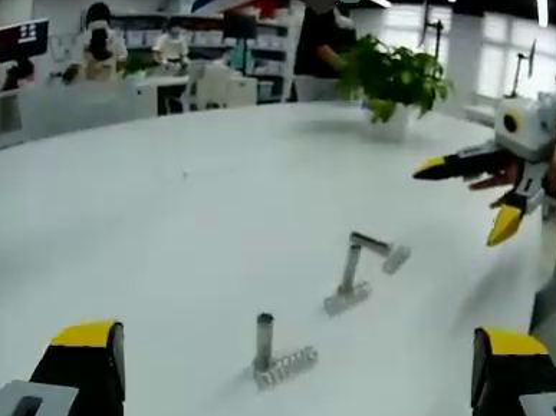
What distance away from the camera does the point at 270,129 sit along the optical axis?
93.4cm

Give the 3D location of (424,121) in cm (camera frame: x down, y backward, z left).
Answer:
(-44.1, -138.2, -74.6)

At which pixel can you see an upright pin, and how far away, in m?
(265,340), 0.203 m

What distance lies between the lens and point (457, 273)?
0.325m

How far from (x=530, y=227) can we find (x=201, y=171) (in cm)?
65.2

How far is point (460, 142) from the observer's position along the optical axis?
3.280 feet

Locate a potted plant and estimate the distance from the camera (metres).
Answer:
(395, 81), 0.805 metres

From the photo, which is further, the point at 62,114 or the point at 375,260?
the point at 62,114

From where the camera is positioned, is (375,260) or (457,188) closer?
(375,260)

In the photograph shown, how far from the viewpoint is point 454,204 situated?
0.500m

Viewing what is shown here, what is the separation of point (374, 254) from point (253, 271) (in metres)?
0.150

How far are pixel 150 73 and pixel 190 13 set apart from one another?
77.34 inches

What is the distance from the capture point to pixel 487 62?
334.1cm

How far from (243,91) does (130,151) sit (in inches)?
106.11

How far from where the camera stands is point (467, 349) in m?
0.221

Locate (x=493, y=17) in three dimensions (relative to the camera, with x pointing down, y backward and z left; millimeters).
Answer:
(-2823, -3014, -3170)

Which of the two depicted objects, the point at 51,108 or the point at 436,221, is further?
the point at 51,108

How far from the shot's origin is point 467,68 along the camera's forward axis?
362.0cm

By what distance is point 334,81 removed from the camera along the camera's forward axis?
147.6 cm
